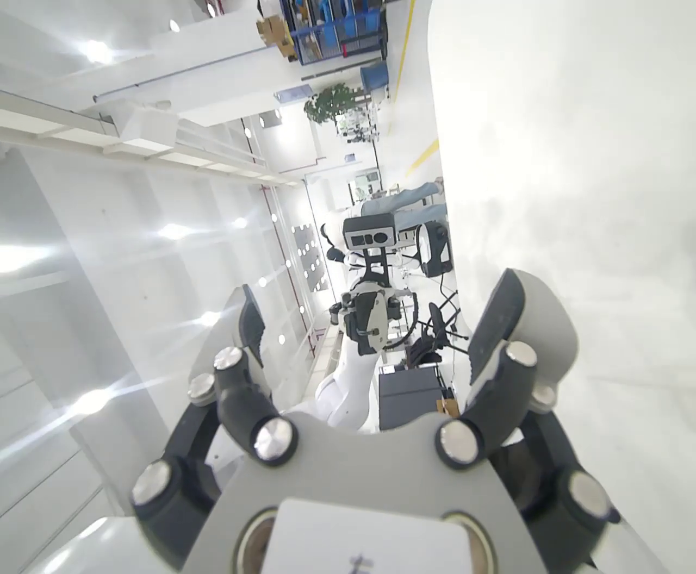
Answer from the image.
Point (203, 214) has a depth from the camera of 528 centimetres.
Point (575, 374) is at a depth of 22 centimetres.
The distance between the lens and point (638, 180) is 14 centimetres.
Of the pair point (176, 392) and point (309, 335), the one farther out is point (309, 335).
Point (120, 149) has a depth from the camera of 414 centimetres.
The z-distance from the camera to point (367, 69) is 421 centimetres.
